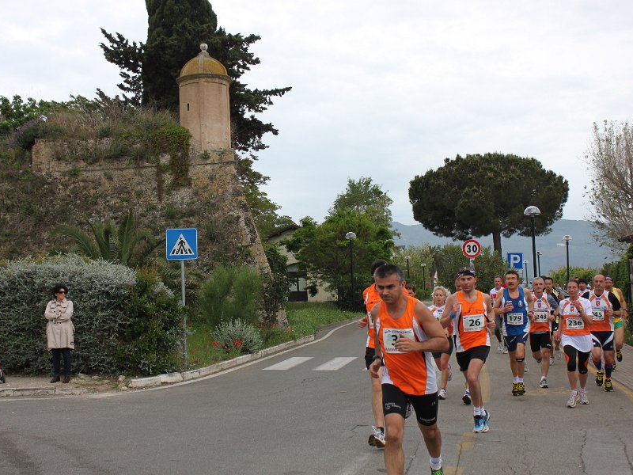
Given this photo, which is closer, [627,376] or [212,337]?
[627,376]

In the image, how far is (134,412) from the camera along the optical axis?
10.00 metres

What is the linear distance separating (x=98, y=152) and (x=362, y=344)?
51.2 feet

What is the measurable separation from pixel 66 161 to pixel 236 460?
26110mm

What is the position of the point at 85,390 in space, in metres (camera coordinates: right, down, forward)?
(-4.17, 2.77, 12.42)

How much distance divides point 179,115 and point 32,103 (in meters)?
10.7

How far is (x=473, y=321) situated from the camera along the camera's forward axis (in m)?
8.89

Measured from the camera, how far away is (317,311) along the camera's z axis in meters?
40.3

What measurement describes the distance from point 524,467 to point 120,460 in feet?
12.9

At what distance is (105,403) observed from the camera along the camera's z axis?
11.0 metres

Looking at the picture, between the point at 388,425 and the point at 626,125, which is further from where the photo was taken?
the point at 626,125

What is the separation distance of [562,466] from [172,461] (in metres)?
3.74

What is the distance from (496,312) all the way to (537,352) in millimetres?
2015

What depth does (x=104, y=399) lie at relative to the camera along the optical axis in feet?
37.6

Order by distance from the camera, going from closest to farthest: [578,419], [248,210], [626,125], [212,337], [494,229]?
[578,419], [212,337], [248,210], [626,125], [494,229]

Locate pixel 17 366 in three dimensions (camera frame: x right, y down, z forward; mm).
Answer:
(-6042, 2610, 13843)

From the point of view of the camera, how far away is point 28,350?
45.0 ft

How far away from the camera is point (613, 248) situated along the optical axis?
39.3m

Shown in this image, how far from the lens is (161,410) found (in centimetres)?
1010

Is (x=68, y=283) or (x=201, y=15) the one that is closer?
(x=68, y=283)

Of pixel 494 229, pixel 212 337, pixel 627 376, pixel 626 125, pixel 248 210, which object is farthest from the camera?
pixel 494 229

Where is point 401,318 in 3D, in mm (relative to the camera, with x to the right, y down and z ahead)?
(705, 672, 5718)

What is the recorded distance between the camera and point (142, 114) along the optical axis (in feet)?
102
